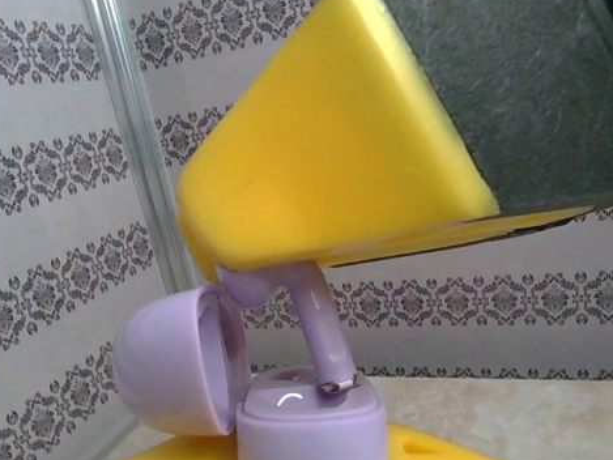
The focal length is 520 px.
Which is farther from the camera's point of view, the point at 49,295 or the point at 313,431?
the point at 49,295

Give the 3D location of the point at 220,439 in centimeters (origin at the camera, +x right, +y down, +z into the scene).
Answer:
(-1.3, 3.2, 7.7)

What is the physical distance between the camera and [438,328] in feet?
2.273

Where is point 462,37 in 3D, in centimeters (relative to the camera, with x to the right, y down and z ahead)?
(1.9, -2.3, 6.3)

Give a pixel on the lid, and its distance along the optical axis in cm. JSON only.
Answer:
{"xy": [166, 367], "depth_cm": 6.6}

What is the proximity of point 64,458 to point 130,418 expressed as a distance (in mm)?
110

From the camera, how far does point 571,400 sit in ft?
1.784

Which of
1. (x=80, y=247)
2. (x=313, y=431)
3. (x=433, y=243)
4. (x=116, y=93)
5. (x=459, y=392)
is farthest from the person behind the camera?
(x=116, y=93)

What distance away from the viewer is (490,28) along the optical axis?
0.064 metres

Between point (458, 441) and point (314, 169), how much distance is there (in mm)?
529

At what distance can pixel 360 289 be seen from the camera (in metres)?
0.717

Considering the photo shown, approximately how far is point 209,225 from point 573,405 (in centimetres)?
58.2

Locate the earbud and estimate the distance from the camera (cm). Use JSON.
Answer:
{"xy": [315, 323], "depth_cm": 7.2}

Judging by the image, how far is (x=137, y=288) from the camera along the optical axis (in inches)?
29.18

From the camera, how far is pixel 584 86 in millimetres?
66

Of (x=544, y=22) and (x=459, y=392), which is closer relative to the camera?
(x=544, y=22)

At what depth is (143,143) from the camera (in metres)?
0.744

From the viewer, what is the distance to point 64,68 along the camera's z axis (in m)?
0.658

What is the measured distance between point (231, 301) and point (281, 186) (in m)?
0.024
